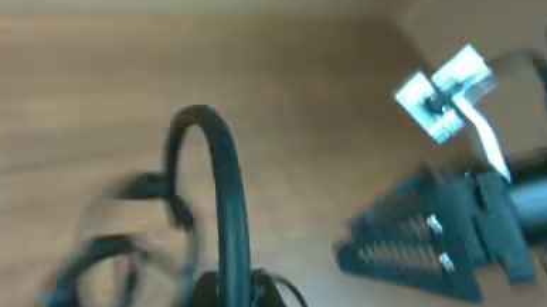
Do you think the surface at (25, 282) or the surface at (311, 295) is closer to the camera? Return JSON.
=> {"estimate": "surface at (25, 282)"}
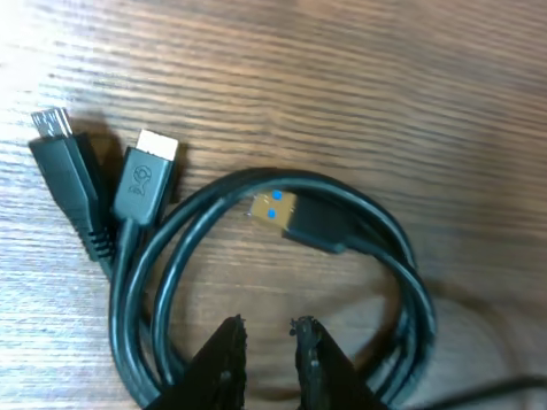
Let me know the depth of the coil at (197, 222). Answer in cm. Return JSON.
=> {"estimate_cm": 11.1}
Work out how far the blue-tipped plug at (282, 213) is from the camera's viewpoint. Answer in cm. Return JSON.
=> {"estimate_cm": 11.3}
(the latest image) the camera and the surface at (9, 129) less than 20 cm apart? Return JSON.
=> {"estimate": true}
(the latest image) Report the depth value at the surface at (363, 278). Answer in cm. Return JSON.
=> {"estimate_cm": 13.8}
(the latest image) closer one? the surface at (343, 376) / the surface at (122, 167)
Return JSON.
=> {"estimate": "surface at (343, 376)"}
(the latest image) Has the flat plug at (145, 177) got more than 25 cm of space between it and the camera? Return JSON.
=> {"estimate": false}
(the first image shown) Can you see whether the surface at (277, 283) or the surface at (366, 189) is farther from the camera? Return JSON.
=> {"estimate": "surface at (366, 189)"}
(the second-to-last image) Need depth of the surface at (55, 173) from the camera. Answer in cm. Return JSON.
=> {"estimate_cm": 45.2}
